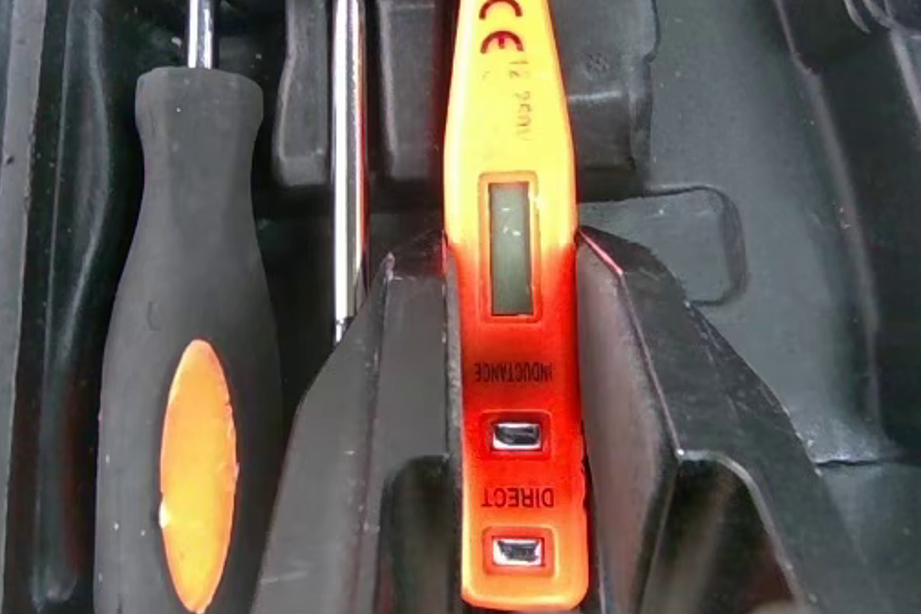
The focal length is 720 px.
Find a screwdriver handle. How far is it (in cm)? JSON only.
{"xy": [190, 397], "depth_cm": 8.8}
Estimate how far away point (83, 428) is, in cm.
9.2
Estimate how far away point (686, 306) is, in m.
0.076
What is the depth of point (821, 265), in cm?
11.7
